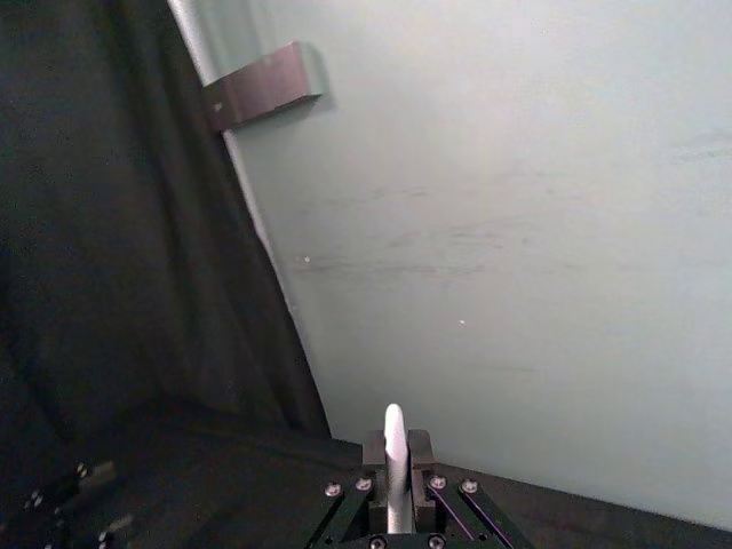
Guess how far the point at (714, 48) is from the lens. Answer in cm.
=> Estimated at 49.2 cm.
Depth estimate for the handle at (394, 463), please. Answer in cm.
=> Close to 14.8 cm.
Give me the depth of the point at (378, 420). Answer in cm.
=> About 101.2 cm.
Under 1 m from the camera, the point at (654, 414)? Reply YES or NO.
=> YES
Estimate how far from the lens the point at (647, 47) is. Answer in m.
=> It's roughly 0.521 m from the lens.
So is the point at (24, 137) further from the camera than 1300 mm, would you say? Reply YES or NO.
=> NO
